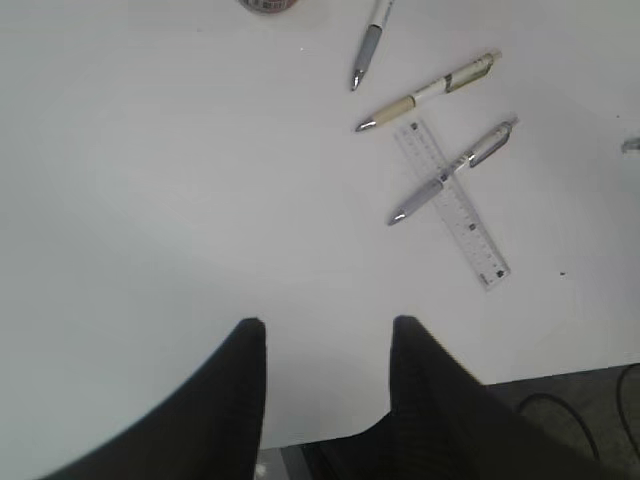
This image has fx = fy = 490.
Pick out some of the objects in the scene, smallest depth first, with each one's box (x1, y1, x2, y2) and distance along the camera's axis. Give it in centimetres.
- pen: [352, 0, 395, 91], 40.1 cm
- clear plastic ruler: [395, 119, 511, 291], 41.4 cm
- pen: [388, 117, 519, 226], 41.9 cm
- pen: [356, 50, 502, 132], 42.2 cm

